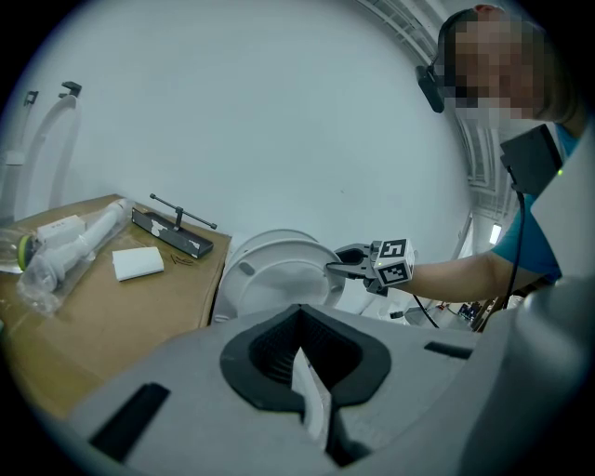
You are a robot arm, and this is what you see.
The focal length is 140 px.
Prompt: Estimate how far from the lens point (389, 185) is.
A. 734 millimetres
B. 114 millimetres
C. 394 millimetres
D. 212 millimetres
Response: A

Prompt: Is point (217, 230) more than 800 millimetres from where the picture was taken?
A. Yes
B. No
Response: B

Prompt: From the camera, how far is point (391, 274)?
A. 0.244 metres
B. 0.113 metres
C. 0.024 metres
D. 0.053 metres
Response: A

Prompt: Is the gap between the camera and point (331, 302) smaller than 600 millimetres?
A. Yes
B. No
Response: A

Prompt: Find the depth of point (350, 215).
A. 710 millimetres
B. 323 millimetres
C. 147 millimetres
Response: A

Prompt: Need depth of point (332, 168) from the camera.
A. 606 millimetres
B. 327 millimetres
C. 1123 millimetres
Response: A

